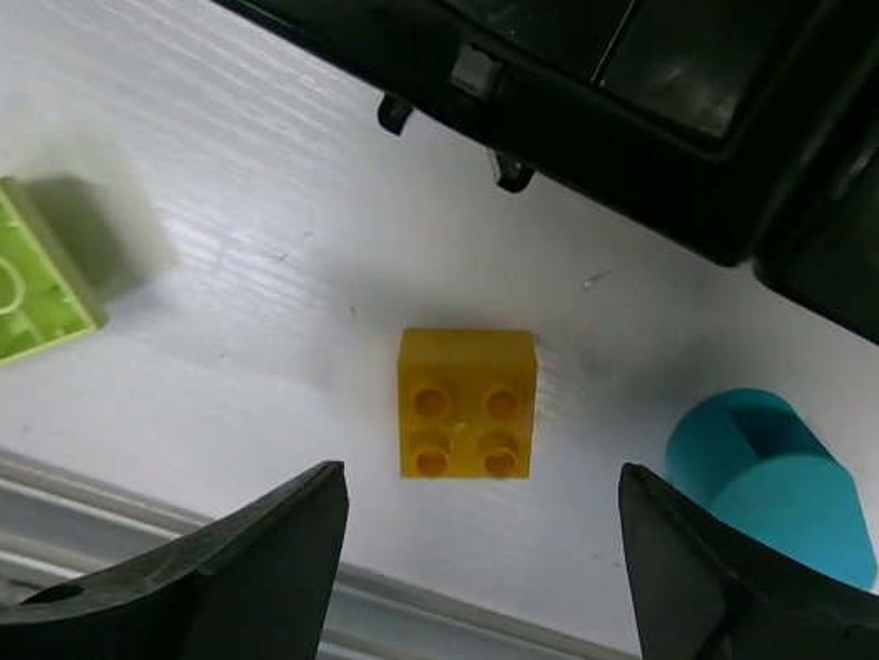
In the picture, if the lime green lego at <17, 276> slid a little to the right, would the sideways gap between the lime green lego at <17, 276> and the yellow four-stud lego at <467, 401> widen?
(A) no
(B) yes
A
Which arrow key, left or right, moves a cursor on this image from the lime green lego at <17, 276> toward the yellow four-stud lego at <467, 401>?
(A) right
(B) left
A
